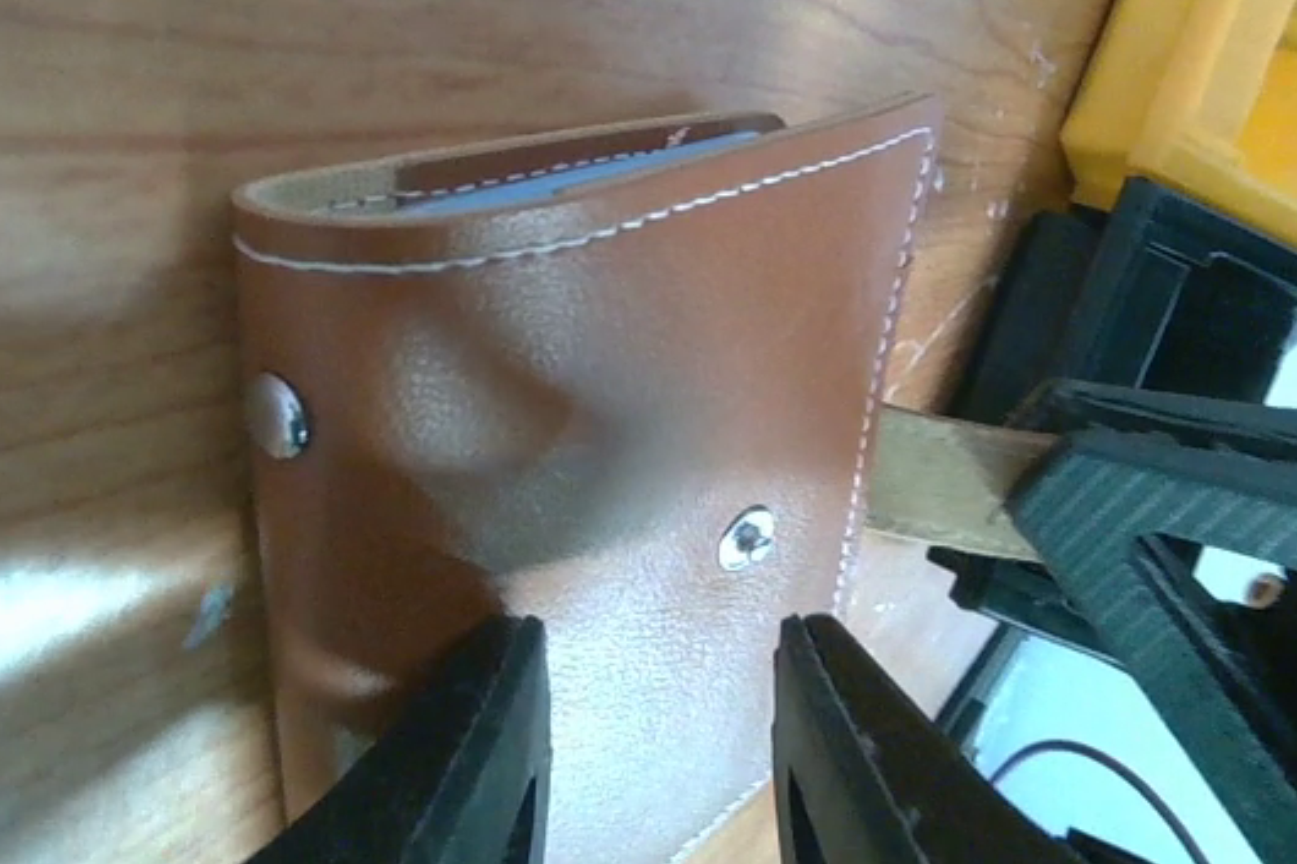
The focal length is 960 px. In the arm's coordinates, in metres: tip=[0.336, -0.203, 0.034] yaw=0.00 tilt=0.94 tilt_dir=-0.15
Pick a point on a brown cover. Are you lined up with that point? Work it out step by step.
Brown cover: pixel (556, 387)
Where the gripper would land if lowered vertically: (604, 642)
Gap right in the image ≈ -0.003 m
Gap up in the image ≈ 0.034 m
Image right, in the arm's axes = (cos(yaw), sin(yaw)) = (cos(0.00), sin(0.00)) = (1.000, 0.000)
Image up, in the arm's axes = (-sin(yaw), cos(yaw)) = (0.000, 1.000)
Move = gap right × image right + gap up × image up = -0.003 × (1.000, 0.000) + 0.034 × (0.000, 1.000) = (-0.003, 0.034) m
Target = tip + move = (0.336, -0.203) + (-0.003, 0.034) = (0.333, -0.169) m
Length of the move = √((-0.003)² + 0.034²) = 0.034 m
Lined up (within 0.02 m)? 0.034 ≥ 0.02, so no
